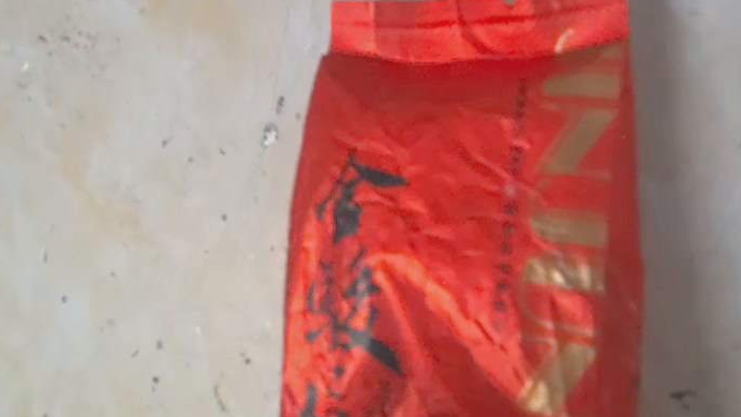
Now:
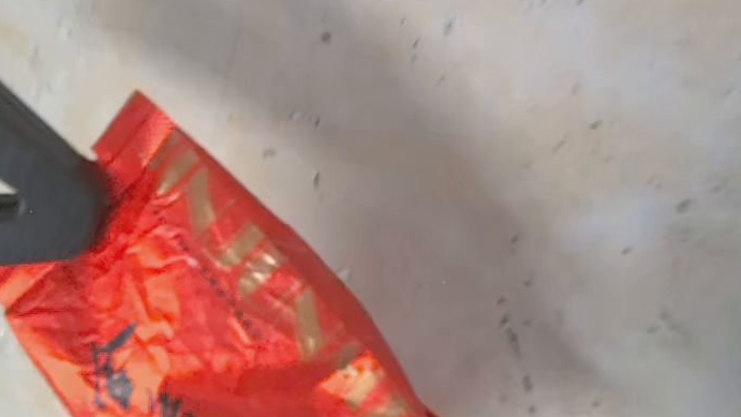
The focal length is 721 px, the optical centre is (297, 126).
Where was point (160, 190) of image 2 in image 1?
moved
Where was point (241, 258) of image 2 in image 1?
moved
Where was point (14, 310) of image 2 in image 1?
moved
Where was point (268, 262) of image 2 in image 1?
moved
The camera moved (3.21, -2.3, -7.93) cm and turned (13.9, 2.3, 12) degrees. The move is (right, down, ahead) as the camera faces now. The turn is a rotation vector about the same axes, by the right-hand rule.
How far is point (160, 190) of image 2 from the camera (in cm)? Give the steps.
Same point in image 1: it moved, so can't triangulate
Estimated depth: about 14.1 cm
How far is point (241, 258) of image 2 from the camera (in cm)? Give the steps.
Same point in image 1: it moved, so can't triangulate
Estimated depth: about 13.4 cm
